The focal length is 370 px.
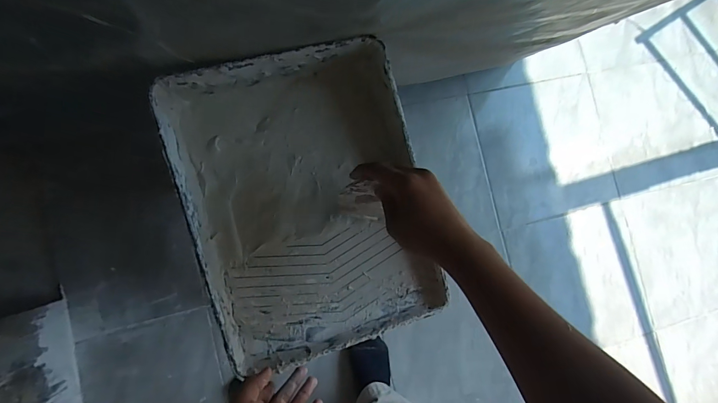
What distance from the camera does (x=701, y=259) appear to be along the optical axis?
109.2cm

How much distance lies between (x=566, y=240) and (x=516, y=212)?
0.173 m

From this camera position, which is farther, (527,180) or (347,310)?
(527,180)

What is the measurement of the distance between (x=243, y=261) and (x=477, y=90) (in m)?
0.850

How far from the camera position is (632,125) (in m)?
1.098

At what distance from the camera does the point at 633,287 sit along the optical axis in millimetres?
1045

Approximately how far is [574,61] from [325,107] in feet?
3.069

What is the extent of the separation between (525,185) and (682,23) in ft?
2.514

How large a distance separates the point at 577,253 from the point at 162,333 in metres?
1.106

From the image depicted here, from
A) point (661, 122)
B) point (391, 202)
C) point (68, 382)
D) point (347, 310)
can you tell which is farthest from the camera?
point (661, 122)

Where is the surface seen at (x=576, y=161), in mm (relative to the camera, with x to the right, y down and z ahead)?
(630, -116, 1062)

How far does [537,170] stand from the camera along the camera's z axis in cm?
104.0

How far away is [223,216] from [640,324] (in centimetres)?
117.2

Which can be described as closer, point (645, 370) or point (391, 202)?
point (391, 202)

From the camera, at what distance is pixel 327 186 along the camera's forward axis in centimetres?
47.9

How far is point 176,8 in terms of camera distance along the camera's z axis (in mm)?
358

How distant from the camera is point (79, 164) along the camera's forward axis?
835 millimetres

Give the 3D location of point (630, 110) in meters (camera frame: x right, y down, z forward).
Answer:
(0.814, -0.273, 1.099)

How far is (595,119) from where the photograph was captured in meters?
1.086

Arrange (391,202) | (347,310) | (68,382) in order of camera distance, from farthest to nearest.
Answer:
(68,382)
(347,310)
(391,202)

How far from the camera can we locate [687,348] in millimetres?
1068

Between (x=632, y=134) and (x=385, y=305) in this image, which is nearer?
(x=385, y=305)

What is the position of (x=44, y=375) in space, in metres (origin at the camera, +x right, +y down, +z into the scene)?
(-0.625, 0.346, 0.728)
